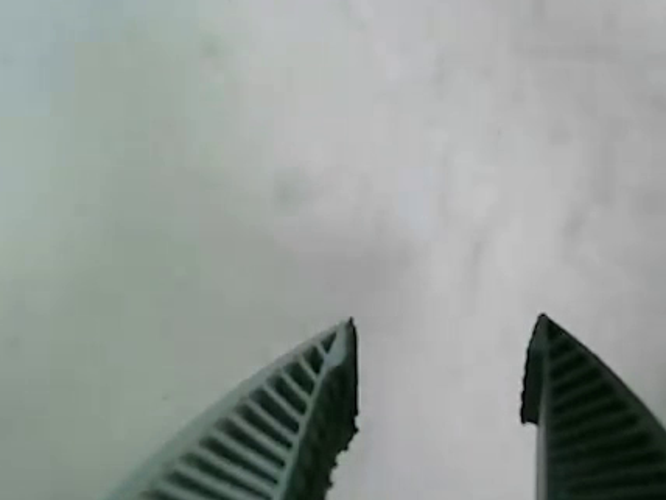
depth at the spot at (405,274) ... 16.2 cm
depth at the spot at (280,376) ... 11.1 cm
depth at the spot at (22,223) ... 18.3 cm
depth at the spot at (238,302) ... 16.9 cm
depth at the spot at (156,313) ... 17.3 cm
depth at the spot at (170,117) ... 17.8 cm
